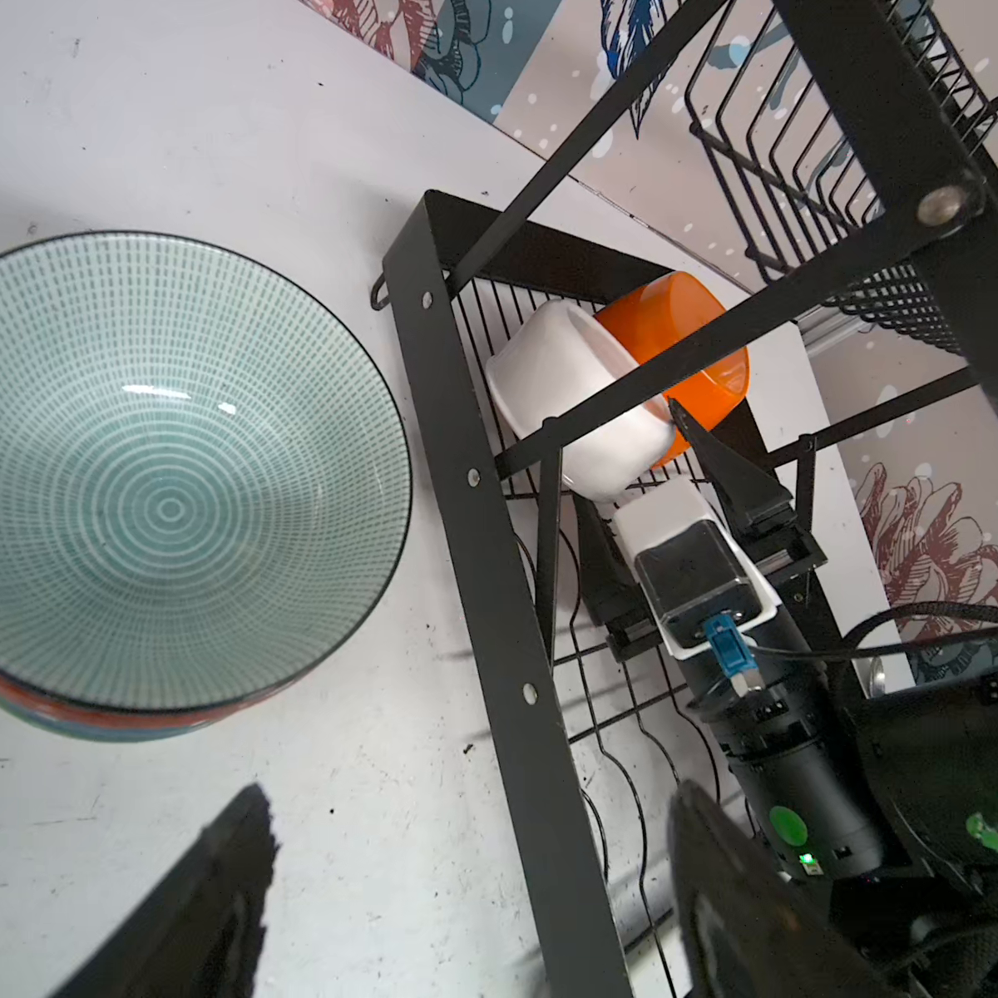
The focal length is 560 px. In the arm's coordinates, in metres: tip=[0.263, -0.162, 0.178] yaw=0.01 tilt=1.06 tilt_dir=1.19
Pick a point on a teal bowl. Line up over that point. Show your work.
Teal bowl: pixel (134, 455)
Where the gripper would land: (218, 803)
Error right in the picture ≈ -0.059 m
Error up in the picture ≈ 0.088 m
Picture right, in the arm's axes = (cos(yaw), sin(yaw)) = (cos(0.01), sin(0.01)) = (1.000, 0.010)
Picture up, in the arm's axes = (-sin(yaw), cos(yaw)) = (-0.010, 1.000)
Move = error right × picture right + error up × picture up = -0.059 × (1.000, 0.010) + 0.088 × (-0.010, 1.000) = (-0.060, 0.087) m
Goal = tip + move = (0.263, -0.162) + (-0.060, 0.087) = (0.203, -0.075) m
Distance to move = √((-0.060)² + 0.087²) = 0.106 m
Lined up already (within 0.02 m)? 0.106 ≥ 0.02, so no
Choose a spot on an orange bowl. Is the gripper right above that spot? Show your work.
Orange bowl: pixel (672, 306)
Where the gripper would land: (218, 803)
Error right in the picture ≈ 0.198 m
Error up in the picture ≈ 0.253 m
Picture right, in the arm's axes = (cos(yaw), sin(yaw)) = (cos(0.01), sin(0.01)) = (1.000, 0.010)
Picture up, in the arm's axes = (-sin(yaw), cos(yaw)) = (-0.010, 1.000)
Move = error right × picture right + error up × picture up = 0.198 × (1.000, 0.010) + 0.253 × (-0.010, 1.000) = (0.195, 0.255) m
Goal = tip + move = (0.263, -0.162) + (0.195, 0.255) = (0.458, 0.093) m
Distance to move = √(0.195² + 0.255²) = 0.321 m
Lined up (within 0.02 m)? 0.321 ≥ 0.02, so no
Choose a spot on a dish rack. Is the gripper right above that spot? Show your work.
Dish rack: pixel (888, 230)
Where the gripper would land: (218, 803)
Error right in the picture ≈ 0.085 m
Error up in the picture ≈ 0.120 m
Picture right, in the arm's axes = (cos(yaw), sin(yaw)) = (cos(0.01), sin(0.01)) = (1.000, 0.010)
Picture up, in the arm's axes = (-sin(yaw), cos(yaw)) = (-0.010, 1.000)
Move = error right × picture right + error up × picture up = 0.085 × (1.000, 0.010) + 0.120 × (-0.010, 1.000) = (0.084, 0.121) m
Goal = tip + move = (0.263, -0.162) + (0.084, 0.121) = (0.347, -0.041) m
Distance to move = √(0.084² + 0.121²) = 0.147 m
Lined up (within 0.02 m)? 0.147 ≥ 0.02, so no
